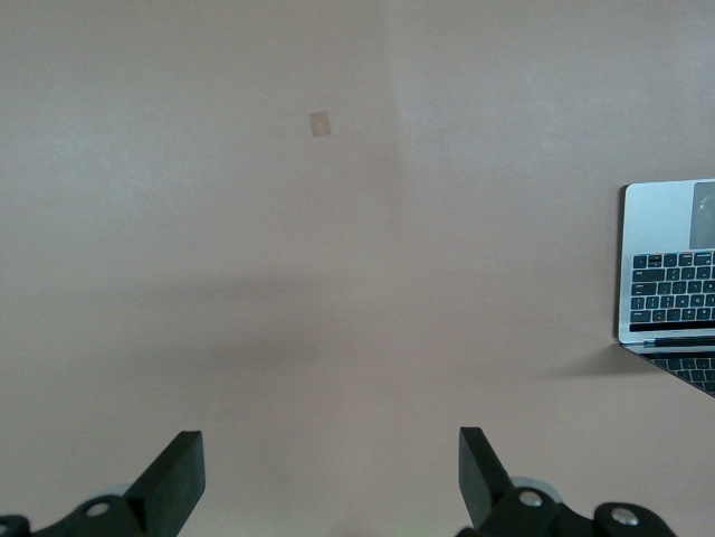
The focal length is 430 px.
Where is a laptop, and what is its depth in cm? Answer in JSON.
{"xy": [666, 295], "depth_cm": 55.9}
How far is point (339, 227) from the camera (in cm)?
57.1
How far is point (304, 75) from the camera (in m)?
0.537
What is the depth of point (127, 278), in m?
0.601
